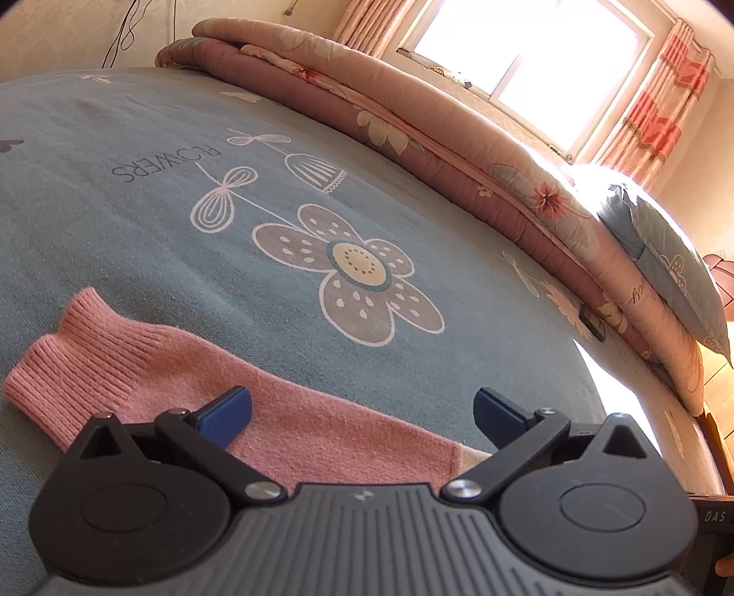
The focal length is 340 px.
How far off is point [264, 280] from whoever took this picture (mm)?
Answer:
Maybe 223 mm.
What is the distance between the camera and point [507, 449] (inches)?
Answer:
Somewhere near 3.0 in.
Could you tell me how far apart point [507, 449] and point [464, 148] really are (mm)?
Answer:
Just about 716 mm.
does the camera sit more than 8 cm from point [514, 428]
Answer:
Yes
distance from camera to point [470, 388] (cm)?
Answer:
Its depth is about 24.8 cm.
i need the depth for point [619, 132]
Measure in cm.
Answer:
That's 150.9 cm.
